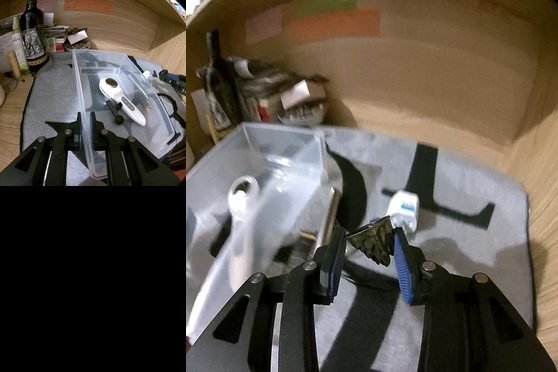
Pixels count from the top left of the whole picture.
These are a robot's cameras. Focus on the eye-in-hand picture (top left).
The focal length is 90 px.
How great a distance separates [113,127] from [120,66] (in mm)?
194

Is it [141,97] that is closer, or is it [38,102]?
[38,102]

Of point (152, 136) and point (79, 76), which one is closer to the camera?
point (79, 76)

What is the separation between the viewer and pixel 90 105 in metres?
0.197

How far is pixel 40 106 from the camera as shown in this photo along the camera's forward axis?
17.3cm

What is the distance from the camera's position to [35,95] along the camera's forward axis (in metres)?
0.188

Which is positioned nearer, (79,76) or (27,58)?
(79,76)

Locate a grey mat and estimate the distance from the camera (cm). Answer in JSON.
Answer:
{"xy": [58, 91], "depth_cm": 20.8}

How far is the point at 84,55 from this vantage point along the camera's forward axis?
0.222 metres

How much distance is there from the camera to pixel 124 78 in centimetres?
26.3

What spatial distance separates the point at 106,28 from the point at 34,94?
404 mm

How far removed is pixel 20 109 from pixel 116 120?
0.230 meters

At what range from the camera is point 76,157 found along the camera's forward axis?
0.123 meters

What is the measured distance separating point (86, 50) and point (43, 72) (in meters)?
0.139

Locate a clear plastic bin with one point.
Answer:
(115, 57)

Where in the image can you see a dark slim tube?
(142,100)

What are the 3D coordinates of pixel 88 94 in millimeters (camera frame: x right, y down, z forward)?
(-11, 4, 216)

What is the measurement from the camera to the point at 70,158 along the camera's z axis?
0.392 feet

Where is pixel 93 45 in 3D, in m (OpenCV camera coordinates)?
(0.007, -0.236, 0.390)

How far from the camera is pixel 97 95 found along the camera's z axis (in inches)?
8.62
